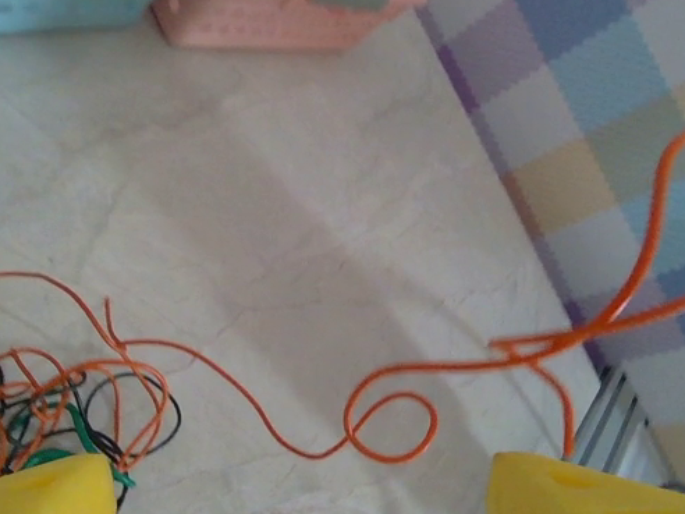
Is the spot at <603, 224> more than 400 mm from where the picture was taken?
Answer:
Yes.
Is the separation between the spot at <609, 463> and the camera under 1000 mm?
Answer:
Yes.
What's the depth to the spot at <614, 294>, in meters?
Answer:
It's about 0.666 m away.
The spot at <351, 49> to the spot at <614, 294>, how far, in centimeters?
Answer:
They're about 42.2 cm apart.
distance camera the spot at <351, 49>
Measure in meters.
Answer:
Close to 0.497 m.
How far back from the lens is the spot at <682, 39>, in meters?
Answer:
The spot at <682, 39> sits about 0.561 m away.
